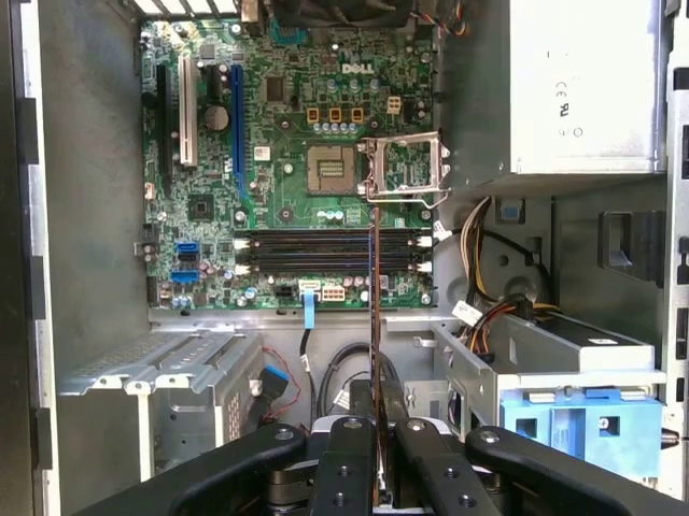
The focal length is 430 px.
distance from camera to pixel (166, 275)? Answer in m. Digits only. 0.360
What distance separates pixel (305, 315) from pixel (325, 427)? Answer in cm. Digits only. 22.8
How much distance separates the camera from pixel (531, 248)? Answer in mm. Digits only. 375
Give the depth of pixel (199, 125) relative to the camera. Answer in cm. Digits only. 35.5
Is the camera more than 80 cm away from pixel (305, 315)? No.
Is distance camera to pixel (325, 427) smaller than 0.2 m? Yes.
